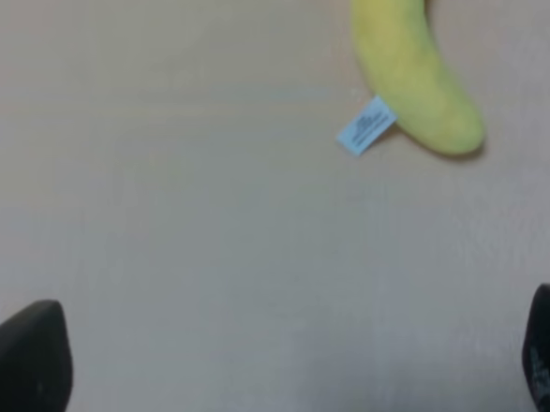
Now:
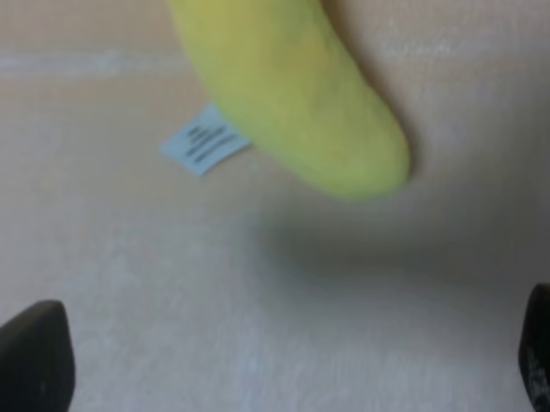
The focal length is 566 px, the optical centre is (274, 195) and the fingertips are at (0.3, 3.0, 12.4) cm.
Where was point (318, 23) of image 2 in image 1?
[428, 37]
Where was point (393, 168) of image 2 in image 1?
[476, 131]
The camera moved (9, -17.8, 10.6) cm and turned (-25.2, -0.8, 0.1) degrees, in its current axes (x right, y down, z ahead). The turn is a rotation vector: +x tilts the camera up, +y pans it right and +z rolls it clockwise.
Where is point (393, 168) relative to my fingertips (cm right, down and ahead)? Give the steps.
Same point in image 1: (476, 131)
Lens distortion: small
With the camera's turn undone = (476, 131) rotated by (25.2, 0.8, -0.1) degrees = (520, -156)
Parallax in y = -156 - 168 = -324 px
Pixels from centre = -156 - 195 = -351 px
Depth = (focal length × move down - pixels from centre × move ahead) / parallax = (566 × (-17.8) - (-351) × 10.6) / (-324) = (-10074.8 - (-3720.6)) / (-324) = -6354.2 / (-324) = 19.6 cm
Right of the camera = (x - centre x) × depth / focal length = (393 - 274) × 19.6 / 566 = 4.1 cm
Down from the camera = (y - centre y) × depth / focal length = (168 - 195) × 19.6 / 566 = -0.9 cm
Offset = (right, down, depth) - fingertips = (4.1, -0.9, 19.6) - (0.3, 3.0, 12.4) = (3.8, -3.9, 7.2) cm
Would the fingertips close on that exact spot? no
